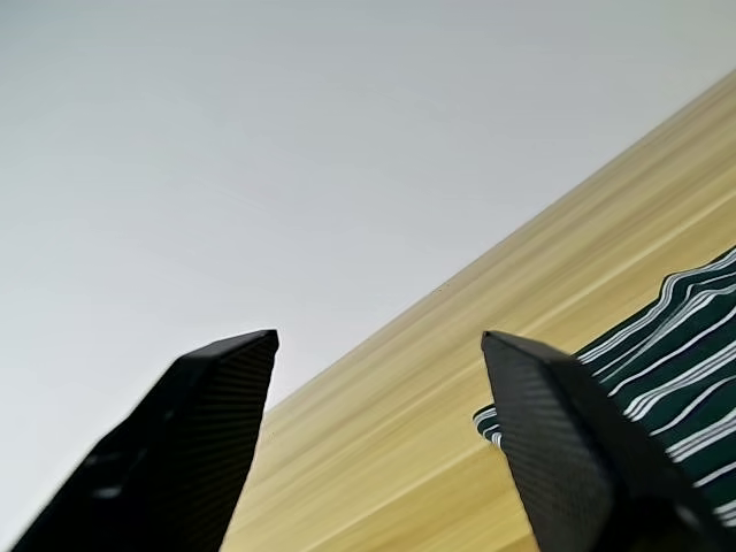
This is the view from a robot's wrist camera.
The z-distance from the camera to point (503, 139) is 22.3 inches.
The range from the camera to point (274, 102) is 21.9 inches.
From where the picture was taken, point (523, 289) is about 17.5 inches away.
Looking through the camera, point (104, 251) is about 23.9 inches away.
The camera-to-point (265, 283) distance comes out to 24.9 inches.
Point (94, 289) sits 24.6 inches from the camera.
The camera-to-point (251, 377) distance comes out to 3.2 inches.
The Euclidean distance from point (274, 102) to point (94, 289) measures 18.0 inches.
